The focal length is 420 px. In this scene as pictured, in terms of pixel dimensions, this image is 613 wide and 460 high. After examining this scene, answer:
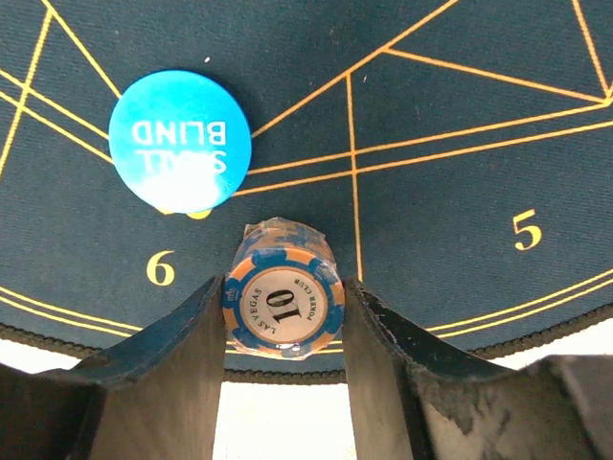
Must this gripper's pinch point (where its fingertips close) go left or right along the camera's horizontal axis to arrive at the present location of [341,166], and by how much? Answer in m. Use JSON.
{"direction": "right", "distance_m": 0.021}

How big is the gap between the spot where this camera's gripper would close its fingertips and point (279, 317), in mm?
17

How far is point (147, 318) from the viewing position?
0.568 feet

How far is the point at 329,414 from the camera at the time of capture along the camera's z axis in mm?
202

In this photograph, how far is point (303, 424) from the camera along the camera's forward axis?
204mm

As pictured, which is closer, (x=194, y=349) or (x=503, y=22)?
(x=194, y=349)

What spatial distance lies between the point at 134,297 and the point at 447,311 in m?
0.13

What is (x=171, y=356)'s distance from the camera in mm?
79

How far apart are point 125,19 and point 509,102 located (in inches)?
5.34

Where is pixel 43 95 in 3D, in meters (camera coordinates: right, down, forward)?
(-0.092, -0.047, 0.140)

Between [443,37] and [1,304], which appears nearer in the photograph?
[443,37]

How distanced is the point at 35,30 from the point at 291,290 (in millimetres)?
121

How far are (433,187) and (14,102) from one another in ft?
0.51

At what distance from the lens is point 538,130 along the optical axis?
0.513 ft

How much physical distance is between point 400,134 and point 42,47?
0.13 metres

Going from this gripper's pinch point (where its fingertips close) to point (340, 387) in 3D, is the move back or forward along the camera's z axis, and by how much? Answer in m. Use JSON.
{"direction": "back", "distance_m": 0.065}

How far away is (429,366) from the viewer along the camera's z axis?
0.238 ft

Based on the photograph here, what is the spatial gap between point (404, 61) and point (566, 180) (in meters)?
0.08

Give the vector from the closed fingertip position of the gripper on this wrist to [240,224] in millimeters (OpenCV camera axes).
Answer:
(-18, -22, 13)

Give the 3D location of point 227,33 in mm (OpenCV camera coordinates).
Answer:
(-27, -66, 138)

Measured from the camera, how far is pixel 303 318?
5.30 inches

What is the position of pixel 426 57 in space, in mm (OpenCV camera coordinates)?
(41, -59, 145)

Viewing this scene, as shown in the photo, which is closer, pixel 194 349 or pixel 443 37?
pixel 194 349

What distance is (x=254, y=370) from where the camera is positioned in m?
0.19

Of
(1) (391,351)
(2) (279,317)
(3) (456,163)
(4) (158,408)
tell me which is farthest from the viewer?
(3) (456,163)

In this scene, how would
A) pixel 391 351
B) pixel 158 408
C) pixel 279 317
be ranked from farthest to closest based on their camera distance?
pixel 279 317
pixel 391 351
pixel 158 408

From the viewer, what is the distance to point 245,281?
130mm
